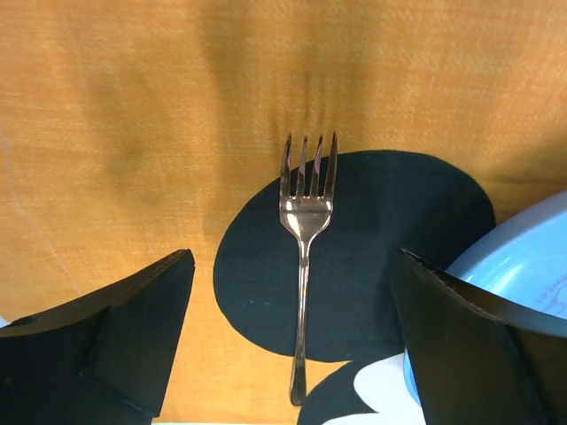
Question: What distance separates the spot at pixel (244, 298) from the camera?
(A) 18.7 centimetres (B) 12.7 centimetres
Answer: A

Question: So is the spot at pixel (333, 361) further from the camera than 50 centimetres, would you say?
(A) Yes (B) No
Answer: B

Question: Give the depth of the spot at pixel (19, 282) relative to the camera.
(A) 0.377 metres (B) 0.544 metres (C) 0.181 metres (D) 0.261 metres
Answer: C

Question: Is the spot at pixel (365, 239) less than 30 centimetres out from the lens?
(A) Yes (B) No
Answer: A

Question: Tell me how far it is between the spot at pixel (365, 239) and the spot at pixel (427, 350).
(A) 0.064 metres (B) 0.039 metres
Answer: A

